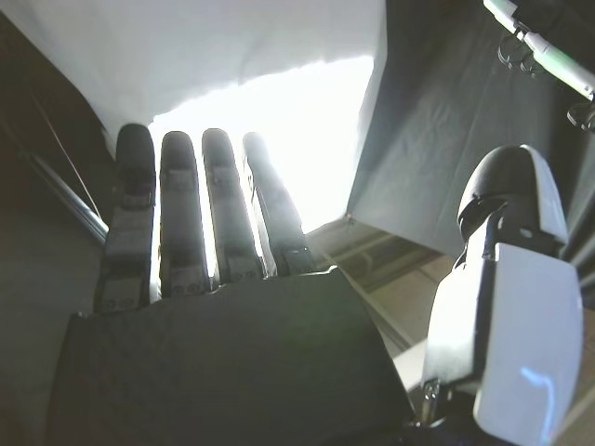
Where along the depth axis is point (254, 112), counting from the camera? 57.0 centimeters
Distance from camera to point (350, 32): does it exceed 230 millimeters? yes
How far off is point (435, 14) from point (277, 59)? 40.9 centimeters
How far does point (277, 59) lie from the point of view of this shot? 51.6 centimeters
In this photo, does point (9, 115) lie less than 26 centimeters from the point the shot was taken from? no
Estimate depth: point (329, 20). 52.1 centimeters
